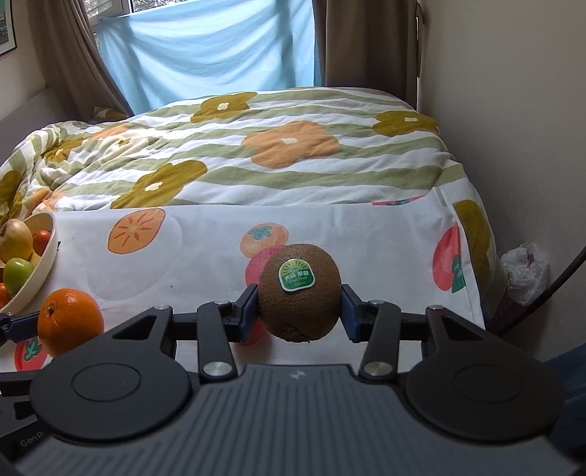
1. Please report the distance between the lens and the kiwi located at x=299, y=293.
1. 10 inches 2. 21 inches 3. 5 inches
3
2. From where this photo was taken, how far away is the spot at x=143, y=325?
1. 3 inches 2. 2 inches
1
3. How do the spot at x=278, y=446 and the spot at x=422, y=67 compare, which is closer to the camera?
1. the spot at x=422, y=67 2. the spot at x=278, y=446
2
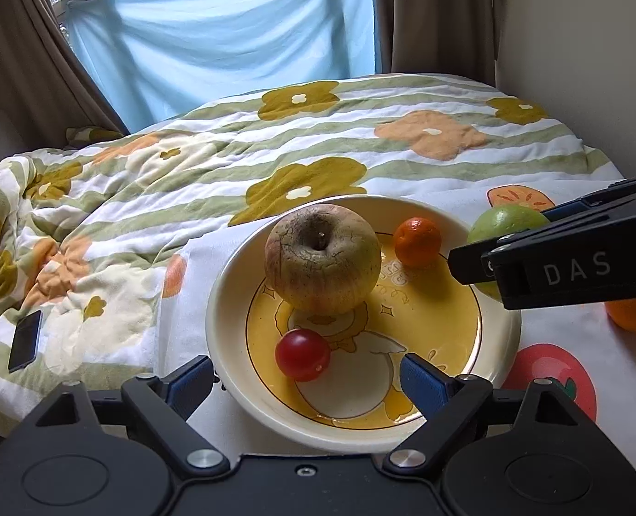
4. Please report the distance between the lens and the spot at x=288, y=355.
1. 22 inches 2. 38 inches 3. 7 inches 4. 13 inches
3
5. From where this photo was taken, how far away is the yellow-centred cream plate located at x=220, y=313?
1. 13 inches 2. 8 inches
2
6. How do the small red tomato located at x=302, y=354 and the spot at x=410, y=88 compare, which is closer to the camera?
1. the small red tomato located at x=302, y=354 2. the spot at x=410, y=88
1
